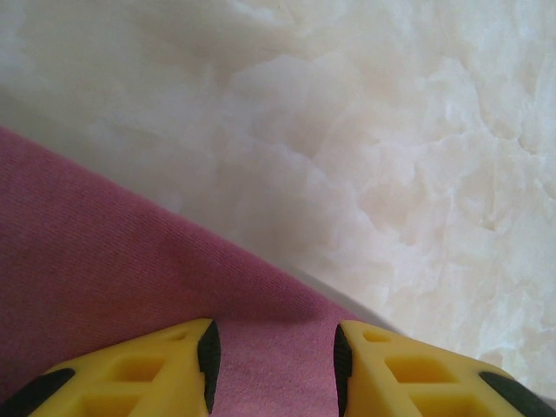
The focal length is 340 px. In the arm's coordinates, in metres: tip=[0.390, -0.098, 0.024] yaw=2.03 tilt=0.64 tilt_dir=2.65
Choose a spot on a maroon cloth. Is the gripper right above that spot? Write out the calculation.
Maroon cloth: at (102, 268)
Spot straight below the gripper: (263, 327)
Gap right in the image ≈ -0.041 m
Gap up in the image ≈ 0.023 m
Image right, in the arm's axes = (cos(yaw), sin(yaw)) = (cos(2.03), sin(2.03)) = (-0.443, 0.896)
Image up, in the arm's axes = (-sin(yaw), cos(yaw)) = (-0.896, -0.443)
Move = gap right × image right + gap up × image up = -0.041 × (-0.443, 0.896) + 0.023 × (-0.896, -0.443) = (-0.002, -0.047) m
New position = tip + move = (0.390, -0.098) + (-0.002, -0.047) = (0.388, -0.145) m
Length of the move = √((-0.002)² + (-0.047)²) = 0.047 m
Lined up (within 0.02 m)? 0.047 ≥ 0.02, so no
